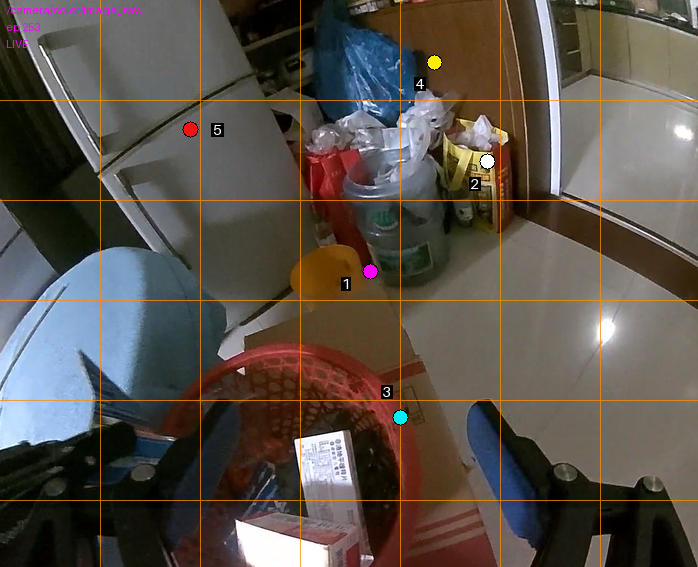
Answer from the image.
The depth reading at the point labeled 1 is 1.11 m.
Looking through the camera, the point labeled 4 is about 0.94 m away.
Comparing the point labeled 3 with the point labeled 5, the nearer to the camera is the point labeled 3.
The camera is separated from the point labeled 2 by 0.90 m.
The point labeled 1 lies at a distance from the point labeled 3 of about 0.90 m.
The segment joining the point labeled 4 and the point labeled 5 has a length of 0.79 m.
